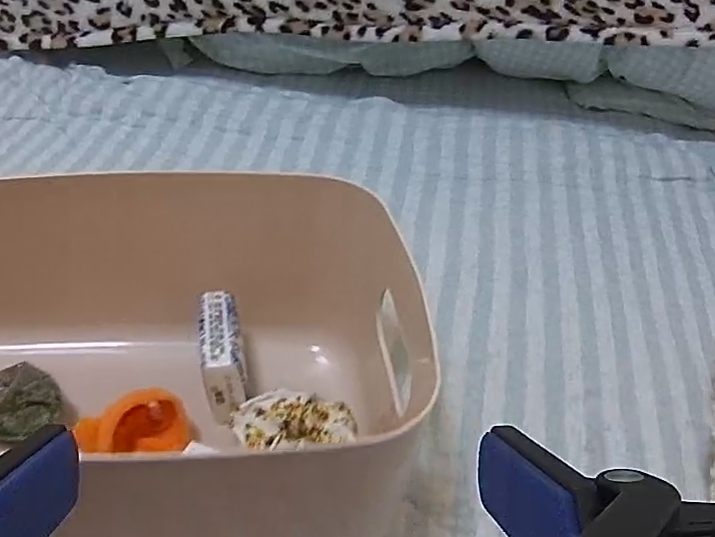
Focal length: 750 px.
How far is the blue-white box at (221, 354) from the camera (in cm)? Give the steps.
Actual span: about 7.5 cm
Opposite edges: (214, 292), (230, 423)
Apparent span = sqrt((230 - 214)^2 + (423 - 292)^2) = 132 px
Depth = focal length * actual span / apparent span = 750 * 7.5 / 132 = 42.6 cm
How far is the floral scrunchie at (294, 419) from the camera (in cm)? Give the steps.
Actual span: about 6.6 cm
Opposite edges: (231, 420), (355, 420)
Apparent span = 355 - 231 = 124 px
Depth = focal length * actual span / apparent span = 750 * 6.6 / 124 = 39.9 cm
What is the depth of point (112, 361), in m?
0.440
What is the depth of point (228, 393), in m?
0.395
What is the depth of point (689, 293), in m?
0.498
